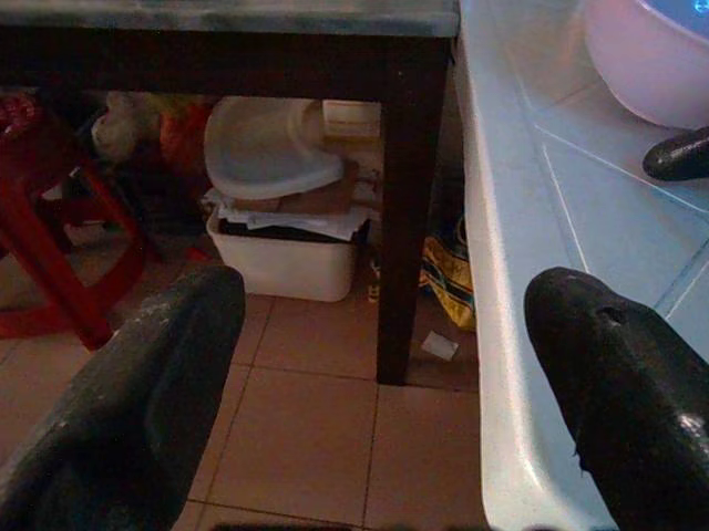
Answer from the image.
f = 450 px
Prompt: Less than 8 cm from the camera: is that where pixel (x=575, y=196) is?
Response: no

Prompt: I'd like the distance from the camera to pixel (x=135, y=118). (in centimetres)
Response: 102.4 cm from the camera.

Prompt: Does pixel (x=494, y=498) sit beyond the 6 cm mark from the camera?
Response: yes

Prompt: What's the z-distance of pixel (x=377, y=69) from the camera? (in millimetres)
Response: 424 mm from the camera.

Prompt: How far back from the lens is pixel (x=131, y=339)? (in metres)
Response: It's 0.067 m away.

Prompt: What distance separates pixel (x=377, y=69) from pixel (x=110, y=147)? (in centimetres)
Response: 82.4 cm or so.

